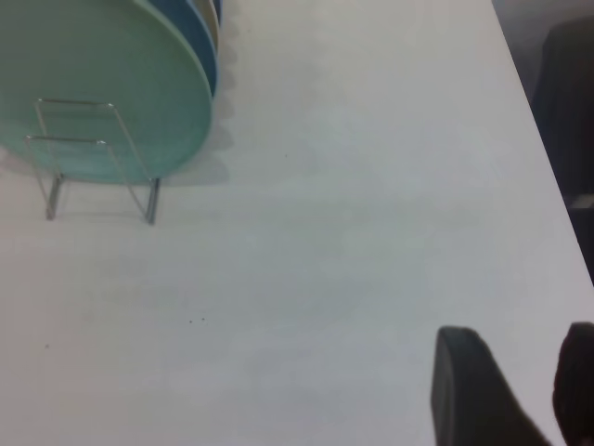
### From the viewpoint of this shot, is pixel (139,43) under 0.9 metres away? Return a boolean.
True

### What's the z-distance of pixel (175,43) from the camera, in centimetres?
Roughly 38.0 centimetres

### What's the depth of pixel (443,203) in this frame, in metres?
Roughly 0.517 metres

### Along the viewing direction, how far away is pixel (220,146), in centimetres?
Roughly 53.7 centimetres

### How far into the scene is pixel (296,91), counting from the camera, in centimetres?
Roughly 57.8 centimetres

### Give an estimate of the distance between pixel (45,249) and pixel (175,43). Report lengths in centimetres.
Roughly 21.0 centimetres

